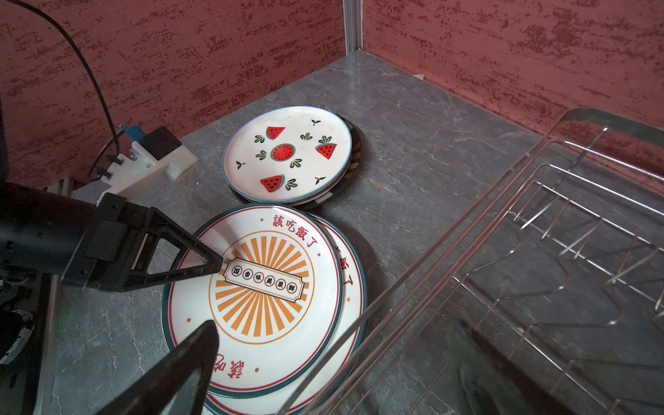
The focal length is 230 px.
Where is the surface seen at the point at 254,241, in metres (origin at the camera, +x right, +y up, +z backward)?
(-0.092, -0.046, -0.290)

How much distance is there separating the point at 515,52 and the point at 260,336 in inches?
20.41

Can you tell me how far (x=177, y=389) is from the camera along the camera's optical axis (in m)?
0.073

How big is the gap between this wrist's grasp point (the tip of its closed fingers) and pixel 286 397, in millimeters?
163

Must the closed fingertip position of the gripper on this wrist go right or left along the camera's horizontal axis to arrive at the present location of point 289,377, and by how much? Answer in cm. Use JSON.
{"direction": "left", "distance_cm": 3.5}

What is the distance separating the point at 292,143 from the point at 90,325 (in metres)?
0.354

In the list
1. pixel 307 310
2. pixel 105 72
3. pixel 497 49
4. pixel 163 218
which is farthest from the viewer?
pixel 105 72

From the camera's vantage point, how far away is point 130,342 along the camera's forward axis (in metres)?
0.276

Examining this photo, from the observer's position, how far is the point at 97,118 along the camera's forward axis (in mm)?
452

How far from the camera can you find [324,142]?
386mm

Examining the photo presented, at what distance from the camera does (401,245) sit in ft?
0.979

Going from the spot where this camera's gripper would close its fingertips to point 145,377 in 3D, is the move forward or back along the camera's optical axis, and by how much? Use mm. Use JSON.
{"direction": "back", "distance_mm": 27}

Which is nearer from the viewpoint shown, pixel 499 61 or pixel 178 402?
pixel 178 402

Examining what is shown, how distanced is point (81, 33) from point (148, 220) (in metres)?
0.405

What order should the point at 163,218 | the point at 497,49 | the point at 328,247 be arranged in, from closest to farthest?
the point at 163,218 → the point at 328,247 → the point at 497,49

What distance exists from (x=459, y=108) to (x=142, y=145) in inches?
19.10

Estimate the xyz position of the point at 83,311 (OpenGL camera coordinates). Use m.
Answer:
(-0.323, -0.136, -0.307)

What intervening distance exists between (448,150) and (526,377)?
0.365m

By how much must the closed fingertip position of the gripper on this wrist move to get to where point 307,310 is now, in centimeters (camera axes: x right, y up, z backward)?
(-2.1, -5.8, -15.4)

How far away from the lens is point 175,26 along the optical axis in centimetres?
43.6

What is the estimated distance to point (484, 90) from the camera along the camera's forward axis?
1.433ft

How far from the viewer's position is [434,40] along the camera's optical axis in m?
0.468

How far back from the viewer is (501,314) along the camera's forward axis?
0.240 m

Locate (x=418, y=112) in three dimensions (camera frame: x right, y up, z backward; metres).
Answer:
(0.173, 0.158, -0.442)

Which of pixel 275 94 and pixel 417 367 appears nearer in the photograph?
pixel 417 367

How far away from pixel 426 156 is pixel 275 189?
24.5 centimetres

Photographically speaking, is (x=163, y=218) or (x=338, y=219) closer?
(x=163, y=218)
